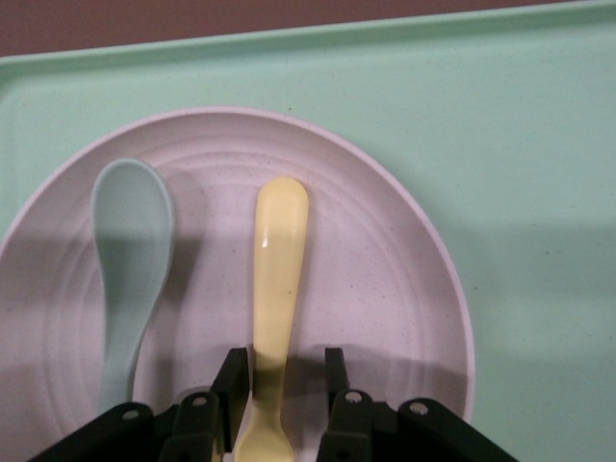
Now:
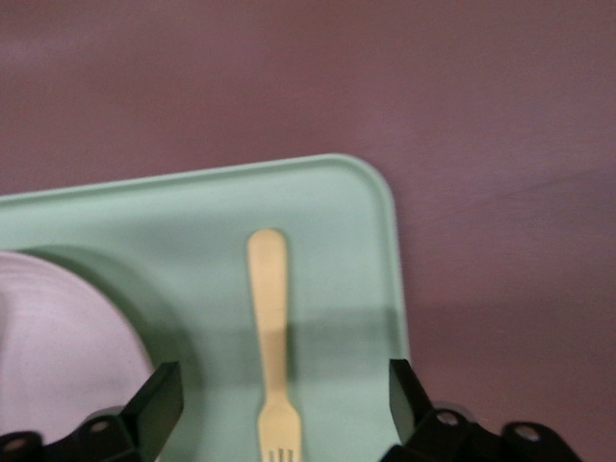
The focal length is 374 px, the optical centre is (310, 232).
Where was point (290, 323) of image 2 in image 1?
out of view
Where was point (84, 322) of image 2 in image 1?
[332, 225]
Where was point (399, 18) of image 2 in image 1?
out of view
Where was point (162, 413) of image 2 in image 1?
on the gripper
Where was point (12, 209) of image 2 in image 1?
[239, 66]
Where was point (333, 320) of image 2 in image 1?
out of view
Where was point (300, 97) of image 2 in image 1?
out of view
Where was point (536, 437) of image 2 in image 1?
on the gripper
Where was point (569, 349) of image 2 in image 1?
out of view
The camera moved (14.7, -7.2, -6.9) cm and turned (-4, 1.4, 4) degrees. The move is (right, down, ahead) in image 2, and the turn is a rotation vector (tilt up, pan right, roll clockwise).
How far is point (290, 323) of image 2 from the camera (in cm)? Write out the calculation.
In image 1: out of view, so can't triangulate
Estimated depth ≈ 22.5 cm
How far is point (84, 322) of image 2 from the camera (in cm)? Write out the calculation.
In image 1: (332, 225)
Lens distortion: small
Without the rotation = (332, 225) rotated by (4, -1.4, -4) degrees = (321, 198)
Shift in x = 321 - 84 = 237 px
Pixels from centre = 321 - 310 = 11 px
Depth = (focal length × move right - pixels from centre × move ahead) / shift = (374 × 14.7 - 11 × (-6.9)) / 237 = (5497.8 - (-75.9)) / 237 = 5573.7 / 237 = 23.5 cm
